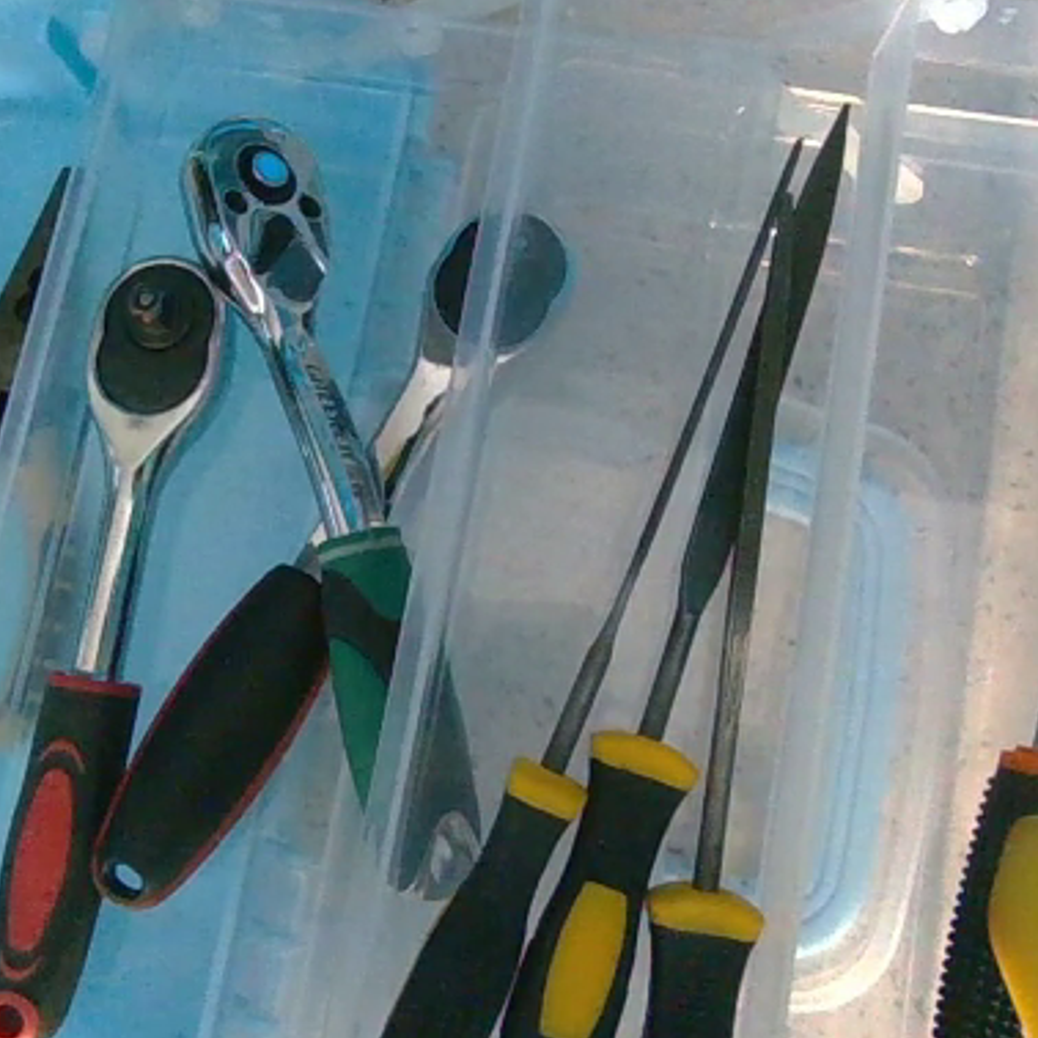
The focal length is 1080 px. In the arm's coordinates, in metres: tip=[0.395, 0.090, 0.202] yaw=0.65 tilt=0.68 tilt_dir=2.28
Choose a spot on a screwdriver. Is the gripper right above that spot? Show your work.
Screwdriver: pixel (978, 1031)
Spot straight below the gripper: (480, 809)
Error right in the image ≈ 0.070 m
Error up in the image ≈ -0.032 m
Image right, in the arm's axes = (cos(yaw), sin(yaw)) = (cos(0.65), sin(0.65)) = (0.796, 0.605)
Image up, in the arm's axes = (-sin(yaw), cos(yaw)) = (-0.605, 0.796)
Move = error right · image right + error up · image up = 0.070 · (0.796, 0.605) + (-0.032) · (-0.605, 0.796) = (0.075, 0.017) m
Goal = tip + move = (0.395, 0.090) + (0.075, 0.017) = (0.470, 0.107) m
Distance to move = √(0.075² + 0.017²) = 0.077 m
Lined up (within 0.02 m)? 0.077 ≥ 0.02, so no
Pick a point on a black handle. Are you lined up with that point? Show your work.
Black handle: pixel (45, 899)
Spot straight below the gripper: (480, 809)
Error right in the image ≈ -0.080 m
Error up in the image ≈ -0.019 m
Image right, in the arm's axes = (cos(yaw), sin(yaw)) = (cos(0.65), sin(0.65)) = (0.796, 0.605)
Image up, in the arm's axes = (-sin(yaw), cos(yaw)) = (-0.605, 0.796)
Move = error right · image right + error up · image up = -0.080 · (0.796, 0.605) + (-0.019) · (-0.605, 0.796) = (-0.052, -0.064) m
Goal = tip + move = (0.395, 0.090) + (-0.052, -0.064) = (0.343, 0.026) m
Distance to move = √((-0.052)² + (-0.064)²) = 0.082 m
Lined up (within 0.02 m)? 0.082 ≥ 0.02, so no
